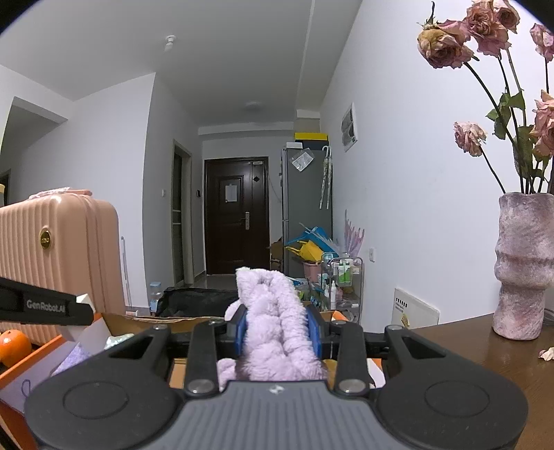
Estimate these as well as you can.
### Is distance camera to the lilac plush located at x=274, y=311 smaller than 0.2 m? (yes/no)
yes

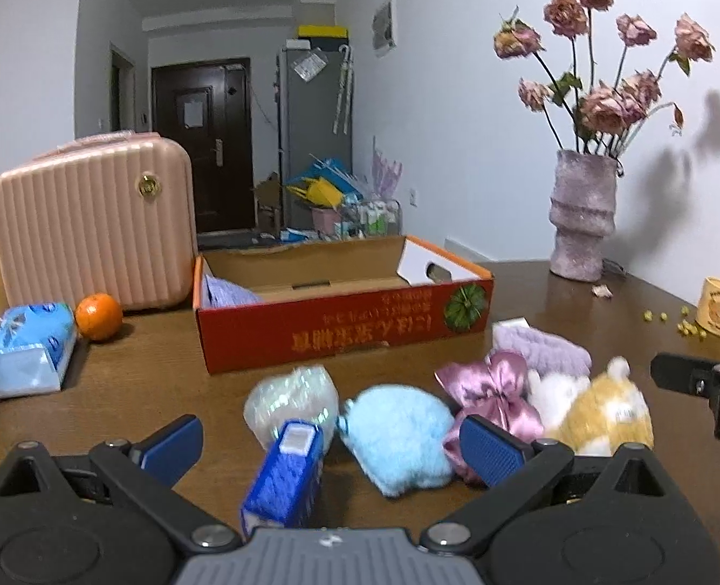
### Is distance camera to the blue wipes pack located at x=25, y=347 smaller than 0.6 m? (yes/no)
yes

